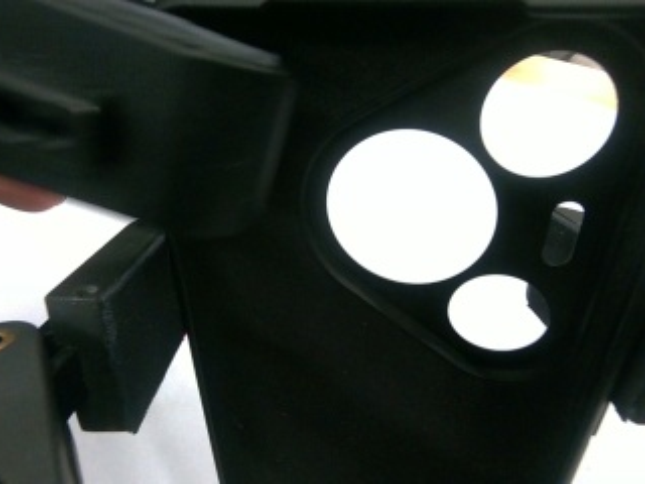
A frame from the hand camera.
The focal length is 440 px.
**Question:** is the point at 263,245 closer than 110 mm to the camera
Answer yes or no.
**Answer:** Yes

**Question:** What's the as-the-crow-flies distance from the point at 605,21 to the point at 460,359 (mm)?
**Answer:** 55 mm

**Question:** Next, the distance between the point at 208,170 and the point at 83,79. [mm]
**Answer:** 15 mm

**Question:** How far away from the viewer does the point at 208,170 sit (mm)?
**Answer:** 50 mm

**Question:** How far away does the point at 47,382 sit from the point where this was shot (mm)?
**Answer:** 59 mm

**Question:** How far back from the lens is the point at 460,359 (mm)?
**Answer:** 75 mm

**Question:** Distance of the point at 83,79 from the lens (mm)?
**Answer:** 46 mm

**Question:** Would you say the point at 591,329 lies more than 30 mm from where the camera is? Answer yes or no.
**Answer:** Yes

